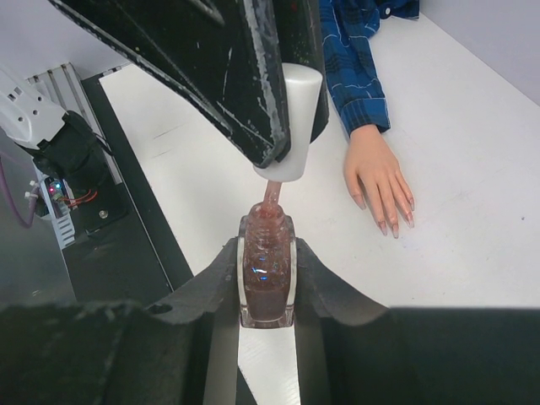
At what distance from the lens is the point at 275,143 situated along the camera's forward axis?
0.280ft

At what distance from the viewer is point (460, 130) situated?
597mm

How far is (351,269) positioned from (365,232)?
6.6 centimetres

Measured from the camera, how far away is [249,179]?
56.8 cm

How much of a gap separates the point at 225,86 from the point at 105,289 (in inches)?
19.49

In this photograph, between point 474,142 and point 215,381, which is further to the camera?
point 474,142

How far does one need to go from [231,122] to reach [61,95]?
2.440 ft

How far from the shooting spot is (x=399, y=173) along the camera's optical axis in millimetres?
531

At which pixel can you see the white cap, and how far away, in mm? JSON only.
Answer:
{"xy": [294, 118], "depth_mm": 87}

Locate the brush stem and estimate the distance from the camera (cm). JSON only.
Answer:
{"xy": [272, 192], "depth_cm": 11.4}

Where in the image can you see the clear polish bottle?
(266, 270)

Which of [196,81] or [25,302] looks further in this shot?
[25,302]

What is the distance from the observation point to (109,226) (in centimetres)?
53.7

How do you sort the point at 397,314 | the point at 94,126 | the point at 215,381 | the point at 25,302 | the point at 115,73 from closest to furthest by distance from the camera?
the point at 397,314 → the point at 215,381 → the point at 25,302 → the point at 94,126 → the point at 115,73

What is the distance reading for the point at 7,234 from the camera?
0.542 metres

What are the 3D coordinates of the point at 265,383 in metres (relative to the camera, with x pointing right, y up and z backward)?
(-0.008, -0.233, -0.432)

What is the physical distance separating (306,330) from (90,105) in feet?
2.382

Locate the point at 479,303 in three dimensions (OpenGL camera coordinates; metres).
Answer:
(0.298, -0.138, -0.466)

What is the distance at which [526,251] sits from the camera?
49.5 cm

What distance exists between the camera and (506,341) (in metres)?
0.032

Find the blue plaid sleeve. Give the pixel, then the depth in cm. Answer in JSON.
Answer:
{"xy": [354, 58], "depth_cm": 64.5}
